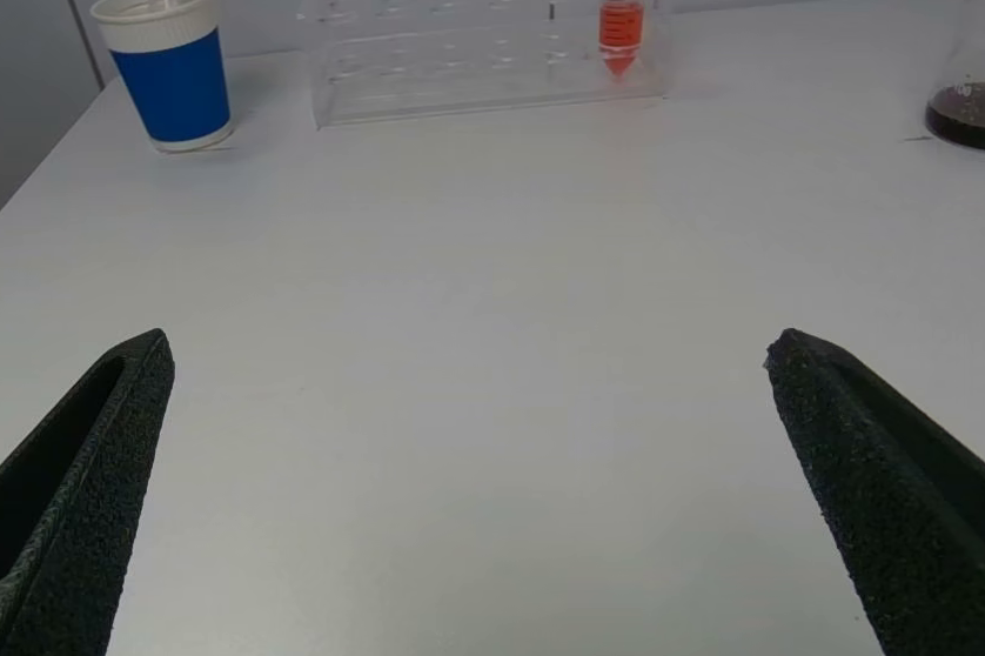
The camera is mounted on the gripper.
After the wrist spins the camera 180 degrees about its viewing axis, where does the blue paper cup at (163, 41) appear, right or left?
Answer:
Right
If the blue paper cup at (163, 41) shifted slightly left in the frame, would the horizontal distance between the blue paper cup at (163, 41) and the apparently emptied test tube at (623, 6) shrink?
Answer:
No
